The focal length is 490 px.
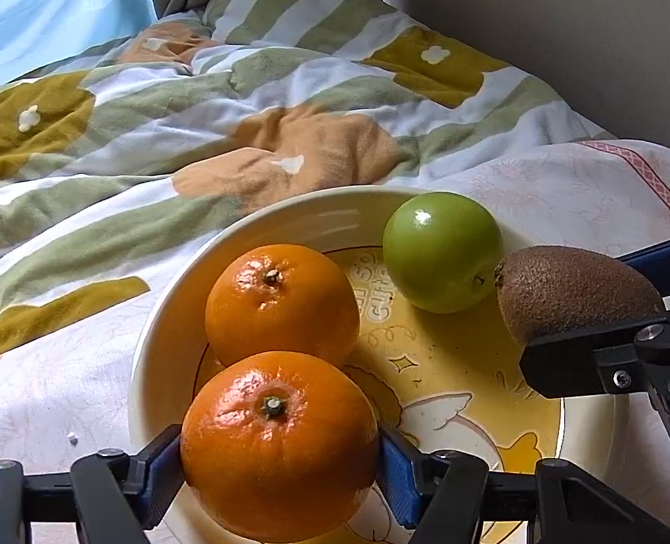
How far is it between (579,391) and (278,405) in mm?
82

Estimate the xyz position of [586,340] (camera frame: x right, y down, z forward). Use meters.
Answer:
(0.066, 0.016, 0.115)

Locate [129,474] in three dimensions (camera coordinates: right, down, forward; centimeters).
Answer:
(-4.6, 4.5, 9.7)

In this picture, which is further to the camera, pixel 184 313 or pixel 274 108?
pixel 274 108

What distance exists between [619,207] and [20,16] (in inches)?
54.39

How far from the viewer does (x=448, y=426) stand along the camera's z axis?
0.635 ft

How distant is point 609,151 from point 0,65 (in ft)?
4.537

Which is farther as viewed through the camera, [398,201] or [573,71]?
[573,71]

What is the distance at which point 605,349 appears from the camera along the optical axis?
110mm

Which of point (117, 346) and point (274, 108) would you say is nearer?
point (117, 346)

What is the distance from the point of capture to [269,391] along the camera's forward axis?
0.400 feet

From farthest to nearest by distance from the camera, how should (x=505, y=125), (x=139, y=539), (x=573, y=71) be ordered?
(x=573, y=71), (x=505, y=125), (x=139, y=539)

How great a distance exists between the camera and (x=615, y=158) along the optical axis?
1.048ft

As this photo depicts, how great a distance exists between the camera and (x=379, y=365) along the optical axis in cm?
21.4

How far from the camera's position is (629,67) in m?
0.731

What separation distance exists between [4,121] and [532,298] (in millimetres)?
888

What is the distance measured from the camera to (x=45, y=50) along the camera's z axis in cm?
107.2

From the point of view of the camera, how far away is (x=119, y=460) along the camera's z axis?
9.7 centimetres

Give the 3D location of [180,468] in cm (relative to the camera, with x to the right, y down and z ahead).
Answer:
(-4.1, 5.3, 11.9)

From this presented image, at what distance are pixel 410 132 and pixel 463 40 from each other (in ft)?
2.044

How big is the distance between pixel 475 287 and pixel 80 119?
2.225 ft

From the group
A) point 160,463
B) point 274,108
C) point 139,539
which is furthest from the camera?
point 274,108

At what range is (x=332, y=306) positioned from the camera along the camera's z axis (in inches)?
7.28
